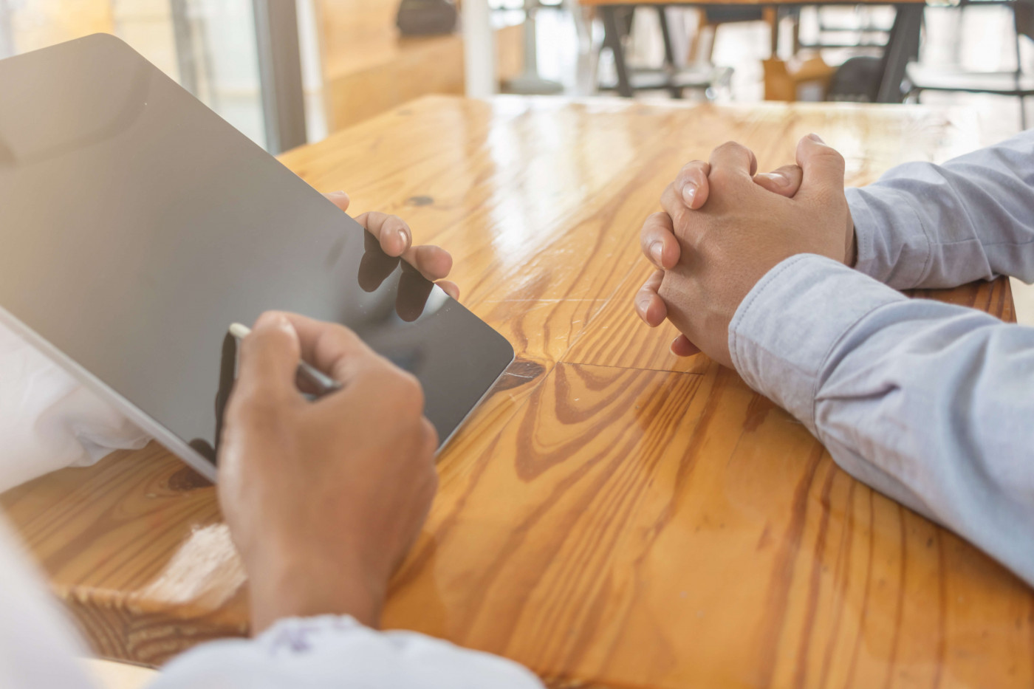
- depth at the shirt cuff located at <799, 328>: 0.640 m
